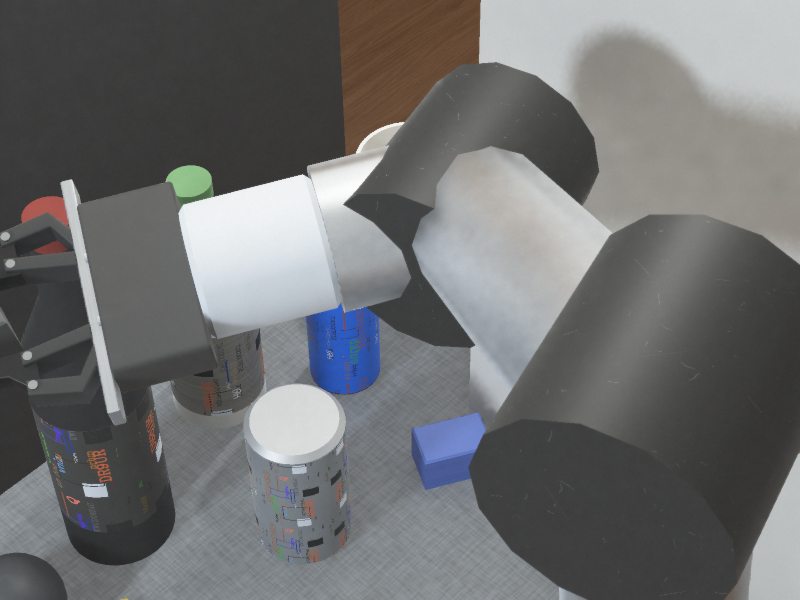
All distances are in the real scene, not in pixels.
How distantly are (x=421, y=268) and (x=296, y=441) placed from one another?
0.314 meters

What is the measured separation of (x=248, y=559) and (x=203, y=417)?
0.122 meters

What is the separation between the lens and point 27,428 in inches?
68.82

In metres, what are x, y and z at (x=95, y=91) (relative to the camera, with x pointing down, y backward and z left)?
(-0.197, -1.555, 0.287)

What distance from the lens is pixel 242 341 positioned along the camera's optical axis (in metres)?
1.154

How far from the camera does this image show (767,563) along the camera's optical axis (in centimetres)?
106.1

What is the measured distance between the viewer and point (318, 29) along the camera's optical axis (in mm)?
1762

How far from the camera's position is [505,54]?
0.952 m

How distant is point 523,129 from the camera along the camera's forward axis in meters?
0.774

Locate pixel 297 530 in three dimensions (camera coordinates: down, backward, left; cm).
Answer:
(15.3, -109.5, 6.8)

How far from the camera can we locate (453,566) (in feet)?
3.698

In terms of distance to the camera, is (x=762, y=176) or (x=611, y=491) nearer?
(x=611, y=491)

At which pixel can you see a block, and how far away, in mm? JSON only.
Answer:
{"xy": [446, 449], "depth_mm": 1153}

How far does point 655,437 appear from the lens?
0.505 meters

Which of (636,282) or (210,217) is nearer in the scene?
(636,282)

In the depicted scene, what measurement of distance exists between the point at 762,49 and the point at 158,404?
583mm

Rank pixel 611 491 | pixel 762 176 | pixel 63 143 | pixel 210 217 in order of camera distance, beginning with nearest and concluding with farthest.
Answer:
pixel 611 491
pixel 210 217
pixel 762 176
pixel 63 143

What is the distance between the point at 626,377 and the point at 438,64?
2353 mm
